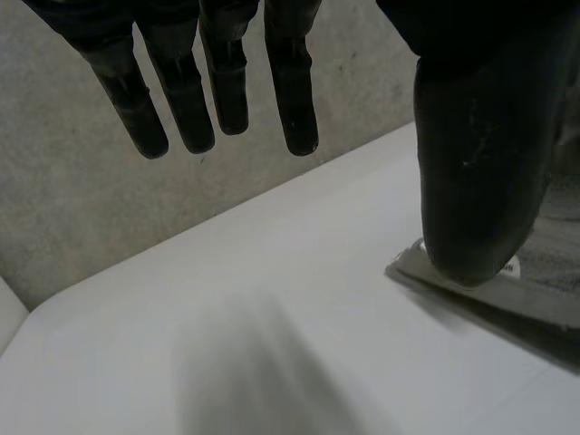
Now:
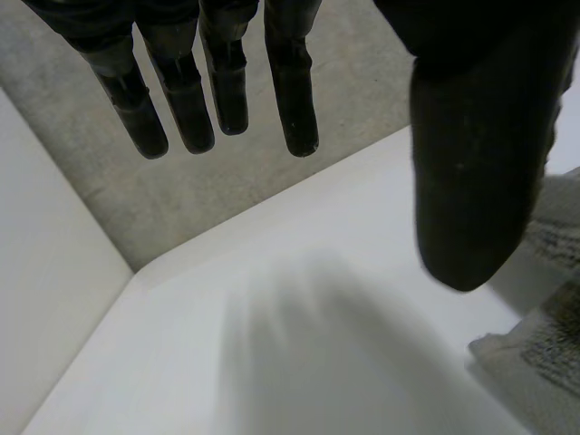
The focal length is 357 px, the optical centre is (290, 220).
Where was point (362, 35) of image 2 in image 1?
[256, 57]
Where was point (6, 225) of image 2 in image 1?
out of view
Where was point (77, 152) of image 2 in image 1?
out of view
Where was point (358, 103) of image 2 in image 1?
[255, 120]
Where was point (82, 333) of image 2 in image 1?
out of view
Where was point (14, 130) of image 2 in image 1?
out of view
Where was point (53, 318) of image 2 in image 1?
out of view
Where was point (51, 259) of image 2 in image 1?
out of view
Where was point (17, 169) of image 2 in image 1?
out of view
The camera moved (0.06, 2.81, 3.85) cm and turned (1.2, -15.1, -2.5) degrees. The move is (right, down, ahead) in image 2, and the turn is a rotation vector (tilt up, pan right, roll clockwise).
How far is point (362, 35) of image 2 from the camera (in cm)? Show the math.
In image 1: (256, 57)
Lens distortion: small
With the camera's turn undone = (256, 57) rotated by (-1.2, 15.1, 2.5) degrees = (358, 65)
Shift in y = 65 - 35 = 30 px
Pixels from centre = 65 - 220 = -155 px
Depth = (focal length · move down - pixels from centre · move ahead) / shift = (357 · 2.81 - (-155) · 3.85) / 30 = (1003.17 - (-596.75)) / 30 = 1599.92 / 30 = 53.3 cm
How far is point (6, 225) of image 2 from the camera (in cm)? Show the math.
In image 1: out of view, so can't triangulate
Depth ≈ 38.0 cm
